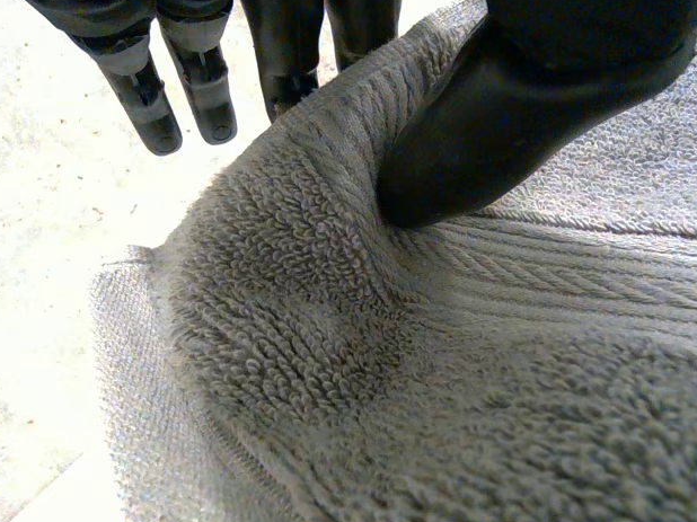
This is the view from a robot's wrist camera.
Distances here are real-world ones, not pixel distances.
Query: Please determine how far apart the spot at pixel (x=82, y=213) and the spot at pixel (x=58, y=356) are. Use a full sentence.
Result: The distance of the spot at pixel (x=82, y=213) from the spot at pixel (x=58, y=356) is about 138 millimetres.
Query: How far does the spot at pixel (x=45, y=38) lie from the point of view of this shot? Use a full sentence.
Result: Along the camera's viewing axis, the spot at pixel (x=45, y=38) is 409 millimetres out.
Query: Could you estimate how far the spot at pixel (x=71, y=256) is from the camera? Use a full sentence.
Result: The camera's distance to the spot at pixel (x=71, y=256) comes out to 417 millimetres.
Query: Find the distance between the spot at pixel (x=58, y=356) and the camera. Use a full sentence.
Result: From where the picture was taken, the spot at pixel (x=58, y=356) is about 411 millimetres away.
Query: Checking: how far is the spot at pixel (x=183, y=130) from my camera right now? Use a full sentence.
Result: The spot at pixel (x=183, y=130) is at a depth of 462 millimetres.
